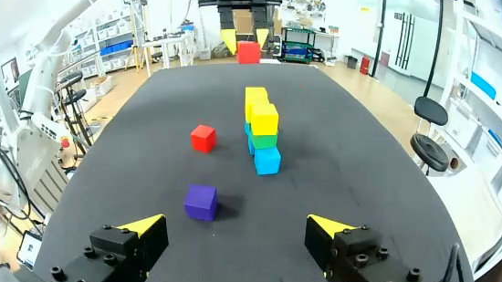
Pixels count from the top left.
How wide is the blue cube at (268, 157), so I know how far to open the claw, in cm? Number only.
3.5
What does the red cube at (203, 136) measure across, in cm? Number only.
3.9
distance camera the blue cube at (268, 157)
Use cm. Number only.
25.6
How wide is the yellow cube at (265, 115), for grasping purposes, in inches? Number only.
1.3
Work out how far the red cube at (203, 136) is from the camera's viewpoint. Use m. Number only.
0.290
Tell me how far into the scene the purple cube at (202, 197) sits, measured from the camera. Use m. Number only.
0.203
